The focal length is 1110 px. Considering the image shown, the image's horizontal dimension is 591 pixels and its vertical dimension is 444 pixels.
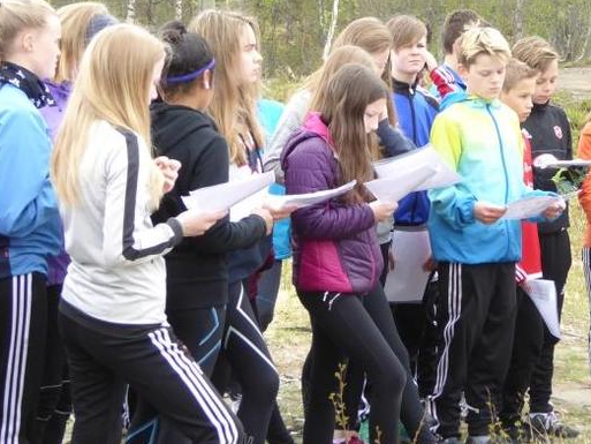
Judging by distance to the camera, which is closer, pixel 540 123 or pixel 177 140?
pixel 177 140

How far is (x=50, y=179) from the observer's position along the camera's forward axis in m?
3.74

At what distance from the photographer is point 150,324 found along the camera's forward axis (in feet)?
11.3

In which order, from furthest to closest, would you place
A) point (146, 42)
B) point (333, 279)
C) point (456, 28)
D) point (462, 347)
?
point (456, 28) > point (462, 347) > point (333, 279) > point (146, 42)

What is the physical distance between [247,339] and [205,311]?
34cm

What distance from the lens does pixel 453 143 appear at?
196 inches

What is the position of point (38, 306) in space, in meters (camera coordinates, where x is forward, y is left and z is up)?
(3.87, 0.86, -0.28)

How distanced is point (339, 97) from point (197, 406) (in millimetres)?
1447

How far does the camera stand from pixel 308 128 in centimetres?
436

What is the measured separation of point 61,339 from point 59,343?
0.02m

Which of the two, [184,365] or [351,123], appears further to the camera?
[351,123]

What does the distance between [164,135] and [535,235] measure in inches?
95.5

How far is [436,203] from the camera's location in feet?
16.2

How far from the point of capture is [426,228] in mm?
5305

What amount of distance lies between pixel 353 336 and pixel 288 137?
34.8 inches

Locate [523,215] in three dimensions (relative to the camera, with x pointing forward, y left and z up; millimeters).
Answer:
(4790, -994, 29)

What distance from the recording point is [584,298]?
402 inches

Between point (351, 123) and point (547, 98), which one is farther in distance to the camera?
point (547, 98)

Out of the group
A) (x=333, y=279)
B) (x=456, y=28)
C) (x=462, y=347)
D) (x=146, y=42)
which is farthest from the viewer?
(x=456, y=28)

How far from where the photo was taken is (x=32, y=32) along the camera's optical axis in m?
3.93

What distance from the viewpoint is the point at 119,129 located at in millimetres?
3377

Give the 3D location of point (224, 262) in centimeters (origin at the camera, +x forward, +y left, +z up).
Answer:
(387, 24, -14)

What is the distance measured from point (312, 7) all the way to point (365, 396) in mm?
31911
